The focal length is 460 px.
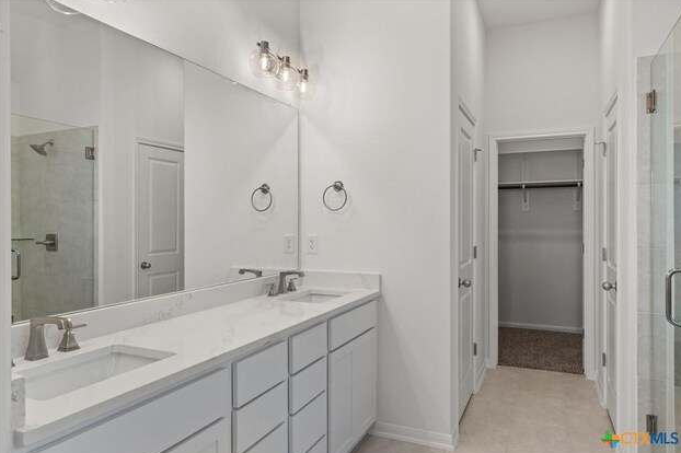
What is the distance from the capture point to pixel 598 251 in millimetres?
3651

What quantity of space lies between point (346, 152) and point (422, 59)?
705 mm

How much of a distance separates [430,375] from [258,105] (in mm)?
1874

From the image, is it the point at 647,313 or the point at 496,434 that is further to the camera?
the point at 496,434

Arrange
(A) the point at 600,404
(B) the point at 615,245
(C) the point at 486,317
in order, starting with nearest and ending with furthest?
(B) the point at 615,245 < (A) the point at 600,404 < (C) the point at 486,317

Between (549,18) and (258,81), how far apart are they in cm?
290

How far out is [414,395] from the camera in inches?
108

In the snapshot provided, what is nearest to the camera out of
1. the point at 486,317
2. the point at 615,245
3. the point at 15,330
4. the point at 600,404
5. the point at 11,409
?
the point at 11,409

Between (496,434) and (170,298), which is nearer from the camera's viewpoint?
(170,298)

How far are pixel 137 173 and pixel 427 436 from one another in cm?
212

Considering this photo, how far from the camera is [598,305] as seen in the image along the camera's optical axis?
3.58 metres

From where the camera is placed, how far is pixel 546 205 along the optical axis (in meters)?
5.22

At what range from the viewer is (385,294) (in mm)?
2820

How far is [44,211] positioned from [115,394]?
75 cm

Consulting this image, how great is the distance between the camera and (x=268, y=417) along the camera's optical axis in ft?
5.70

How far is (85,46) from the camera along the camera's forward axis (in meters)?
1.70

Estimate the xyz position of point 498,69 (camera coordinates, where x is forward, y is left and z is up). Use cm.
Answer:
(434, -148, 147)

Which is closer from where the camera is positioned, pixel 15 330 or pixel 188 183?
pixel 15 330

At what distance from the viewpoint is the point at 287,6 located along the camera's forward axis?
2.93 meters

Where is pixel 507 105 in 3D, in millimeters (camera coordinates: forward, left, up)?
(4280, -1543, 1117)

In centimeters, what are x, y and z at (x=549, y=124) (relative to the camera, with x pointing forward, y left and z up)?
(414, -187, 91)

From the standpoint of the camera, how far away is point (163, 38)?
2.05 m

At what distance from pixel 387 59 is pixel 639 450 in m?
2.44
